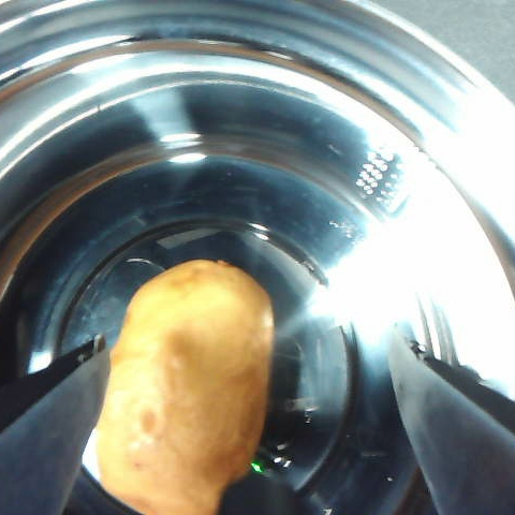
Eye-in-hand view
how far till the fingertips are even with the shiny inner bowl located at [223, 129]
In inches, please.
3.2 in.

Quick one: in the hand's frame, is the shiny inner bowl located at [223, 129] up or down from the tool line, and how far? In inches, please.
Up: 2.0 in.

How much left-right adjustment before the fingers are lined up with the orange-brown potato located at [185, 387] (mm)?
Left: 20 mm.

